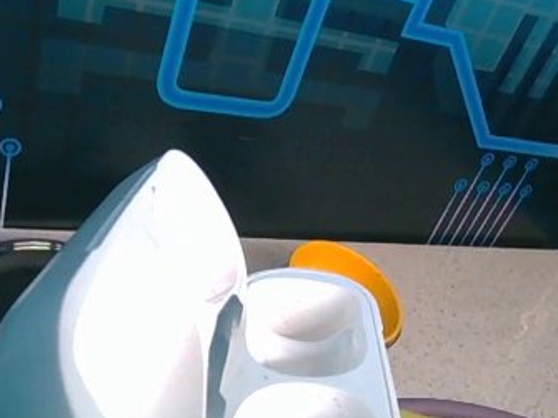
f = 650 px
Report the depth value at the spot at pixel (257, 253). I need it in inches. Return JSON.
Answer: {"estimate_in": 26.9}
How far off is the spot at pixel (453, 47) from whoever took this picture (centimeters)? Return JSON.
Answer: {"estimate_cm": 64.4}
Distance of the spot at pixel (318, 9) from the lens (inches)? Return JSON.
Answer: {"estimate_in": 22.3}
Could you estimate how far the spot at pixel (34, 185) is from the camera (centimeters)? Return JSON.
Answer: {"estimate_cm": 57.9}
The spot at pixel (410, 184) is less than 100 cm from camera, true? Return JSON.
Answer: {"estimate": true}
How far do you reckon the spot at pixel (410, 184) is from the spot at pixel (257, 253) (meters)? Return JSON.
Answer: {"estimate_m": 0.200}
